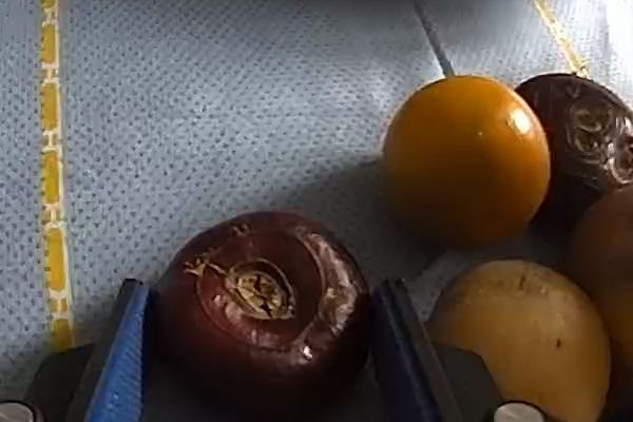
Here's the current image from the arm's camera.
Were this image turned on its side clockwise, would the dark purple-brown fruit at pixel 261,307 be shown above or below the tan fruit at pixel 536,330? Above.
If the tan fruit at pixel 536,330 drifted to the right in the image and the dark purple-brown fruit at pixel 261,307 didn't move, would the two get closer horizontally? No.
